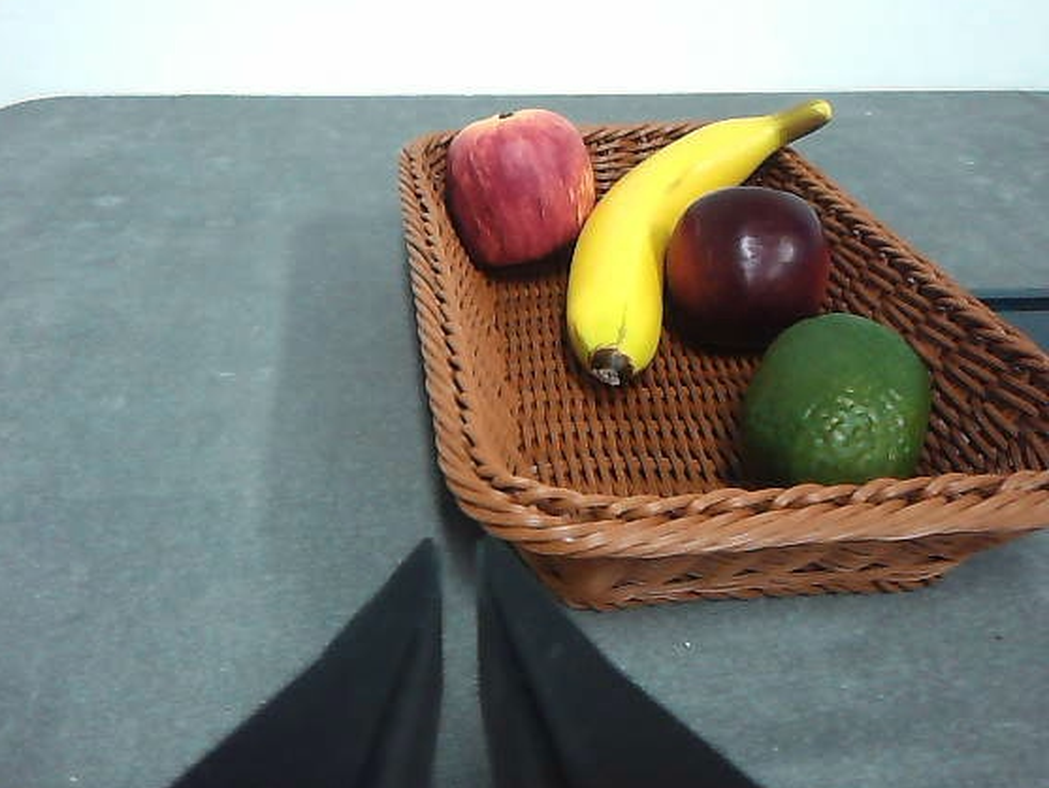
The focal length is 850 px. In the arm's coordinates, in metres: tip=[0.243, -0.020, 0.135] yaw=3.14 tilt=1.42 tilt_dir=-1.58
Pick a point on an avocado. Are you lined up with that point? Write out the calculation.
Avocado: pixel (837, 398)
Where the gripper would land if lowered straight down: below the picture
Offset right in the picture: about 0.114 m
Offset up in the picture: about 0.129 m
Picture right, in the arm's axes = (cos(yaw), sin(yaw)) = (cos(3.14), sin(3.14)) = (-1.000, 0.002)
Picture up, in the arm's axes = (-sin(yaw), cos(yaw)) = (-0.002, -1.000)
Move = offset right * picture right + offset up * picture up = 0.114 * (-1.000, 0.002) + 0.129 * (-0.002, -1.000) = (-0.114, -0.129) m
Target = tip + move = (0.243, -0.020) + (-0.114, -0.129) = (0.129, -0.149) m
Distance to move = sqrt((-0.114)^2 + (-0.129)^2) = 0.172 m
Lined up (within 0.02 m)? 0.172 >= 0.02, so no
